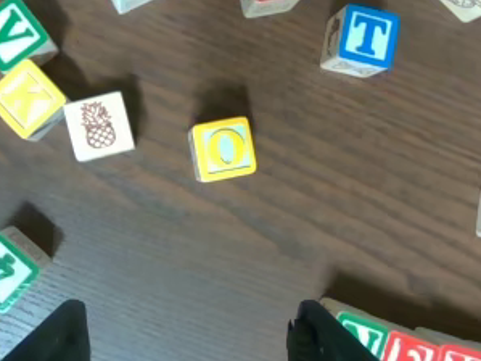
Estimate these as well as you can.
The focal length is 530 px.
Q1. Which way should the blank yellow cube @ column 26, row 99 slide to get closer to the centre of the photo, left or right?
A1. Right

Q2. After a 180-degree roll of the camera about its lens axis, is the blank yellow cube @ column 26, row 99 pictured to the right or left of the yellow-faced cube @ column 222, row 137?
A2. Right

